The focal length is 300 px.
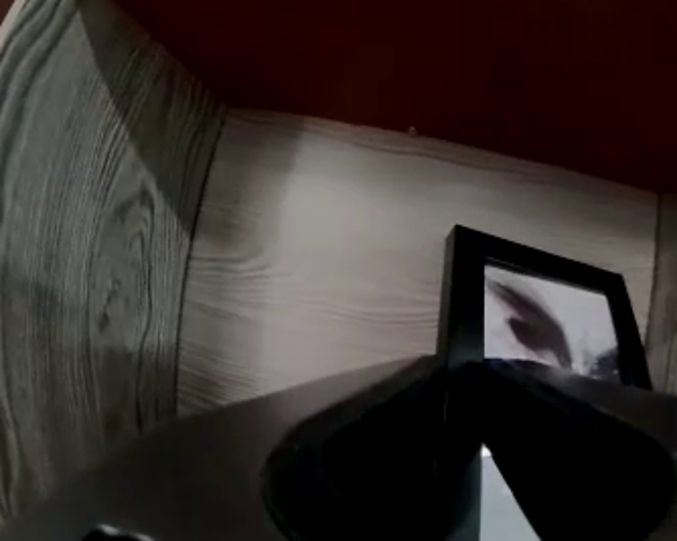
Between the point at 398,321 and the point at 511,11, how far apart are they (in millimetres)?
152

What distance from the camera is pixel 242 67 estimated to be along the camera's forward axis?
0.131m

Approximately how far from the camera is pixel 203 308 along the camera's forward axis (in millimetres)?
197

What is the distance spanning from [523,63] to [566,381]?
101 millimetres

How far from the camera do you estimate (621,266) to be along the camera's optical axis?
136mm

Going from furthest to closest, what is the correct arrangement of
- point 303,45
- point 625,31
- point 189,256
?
1. point 189,256
2. point 303,45
3. point 625,31

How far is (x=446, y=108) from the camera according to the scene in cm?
11.9

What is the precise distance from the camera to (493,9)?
5.3 cm

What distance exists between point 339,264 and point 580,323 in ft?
0.424

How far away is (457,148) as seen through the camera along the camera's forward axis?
6.16 inches

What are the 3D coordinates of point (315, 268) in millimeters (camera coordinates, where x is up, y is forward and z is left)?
(1, 179, 13)

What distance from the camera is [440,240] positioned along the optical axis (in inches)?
6.39

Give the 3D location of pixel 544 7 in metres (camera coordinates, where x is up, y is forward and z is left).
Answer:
(0.065, 0.045, -0.045)

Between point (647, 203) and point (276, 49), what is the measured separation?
0.234m

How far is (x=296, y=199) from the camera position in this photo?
0.180 m

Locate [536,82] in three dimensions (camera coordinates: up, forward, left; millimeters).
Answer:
(65, 76, -64)

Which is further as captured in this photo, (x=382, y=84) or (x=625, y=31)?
(x=382, y=84)

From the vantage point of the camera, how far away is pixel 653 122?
0.065 metres

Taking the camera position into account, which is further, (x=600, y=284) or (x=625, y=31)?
(x=600, y=284)

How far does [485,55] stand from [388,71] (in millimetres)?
42

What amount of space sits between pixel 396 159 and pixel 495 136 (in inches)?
2.29

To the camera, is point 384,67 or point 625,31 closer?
point 625,31

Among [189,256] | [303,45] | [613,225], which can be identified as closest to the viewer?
[303,45]
